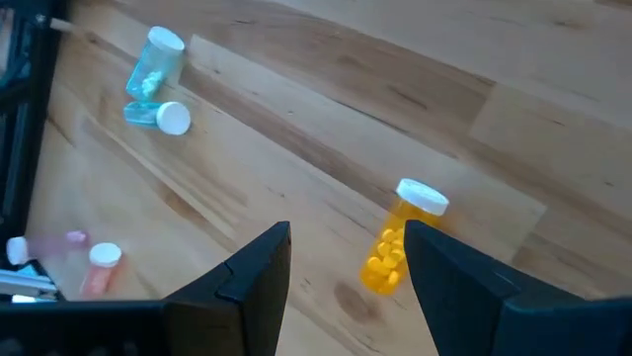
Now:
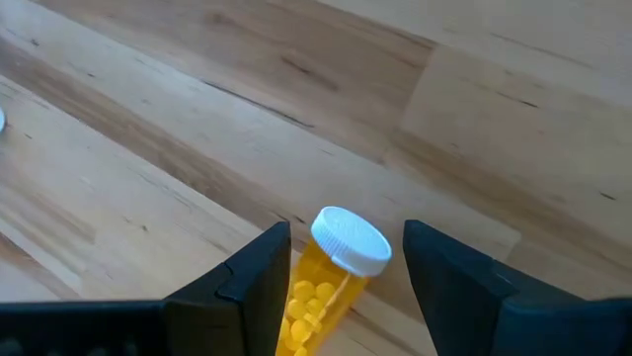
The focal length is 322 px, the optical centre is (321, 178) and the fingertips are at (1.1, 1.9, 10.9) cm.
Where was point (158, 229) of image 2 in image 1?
[293, 197]
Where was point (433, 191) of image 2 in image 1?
[487, 175]
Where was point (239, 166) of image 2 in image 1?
[355, 156]
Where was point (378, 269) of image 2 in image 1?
[442, 211]
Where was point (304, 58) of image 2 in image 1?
[405, 88]
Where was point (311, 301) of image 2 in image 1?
[394, 241]
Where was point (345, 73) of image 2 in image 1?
[432, 99]
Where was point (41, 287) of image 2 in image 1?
[206, 235]
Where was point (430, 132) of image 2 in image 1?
[488, 138]
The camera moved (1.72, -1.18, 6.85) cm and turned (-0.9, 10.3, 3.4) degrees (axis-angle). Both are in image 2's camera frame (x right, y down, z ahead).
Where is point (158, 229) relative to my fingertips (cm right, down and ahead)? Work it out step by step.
Match in image 1: (293, 197)
Lens distortion: small
With the camera's turn undone = (293, 197) rotated by (0.9, -10.3, -3.4) degrees = (234, 196)
Disparity in x = 234 - 158 = 76 px
Pixels from centre = 234 - 321 = -87 px
Depth = (focal length × move right - pixels from centre × move ahead) / disparity = (322 × 1.72 - (-87) × 6.85) / 76 = (553.84 - (-595.95)) / 76 = 1149.79 / 76 = 15.1 cm
Right of the camera = (x - centre x) × depth / focal length = (158 - 321) × 15.1 / 322 = -7.6 cm
Down from the camera = (y - centre y) × depth / focal length = (229 - 178) × 15.1 / 322 = 2.4 cm
From the fingertips = (right, down, depth) - fingertips = (-7.6, 2.4, 15.1) - (1.1, 1.9, 10.9) = (-8.7, 0.5, 4.2) cm
If I closed now, would that point be between the fingertips? no
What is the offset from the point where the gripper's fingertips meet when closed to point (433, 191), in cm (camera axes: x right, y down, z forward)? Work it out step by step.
Match in image 1: (487, 175)
Lens distortion: small
With the camera's turn undone = (487, 175) rotated by (0.9, -10.3, -3.4) degrees = (419, 163)
Disparity in y = 163 - 191 = -28 px
Pixels from centre = 163 - 178 = -15 px
Depth = (focal length × move down - pixels from centre × move ahead) / disparity = (322 × (-1.18) - (-15) × 6.85) / (-28) = (-379.96 - (-102.75)) / (-28) = -277.21 / (-28) = 9.9 cm
Right of the camera = (x - centre x) × depth / focal length = (433 - 321) × 9.9 / 322 = 3.4 cm
Down from the camera = (y - centre y) × depth / focal length = (191 - 178) × 9.9 / 322 = 0.4 cm
From the fingertips = (right, down, depth) - fingertips = (3.4, 0.4, 9.9) - (1.1, 1.9, 10.9) = (2.3, -1.5, -1.0) cm
If I closed now, would that point be between the fingertips? maybe
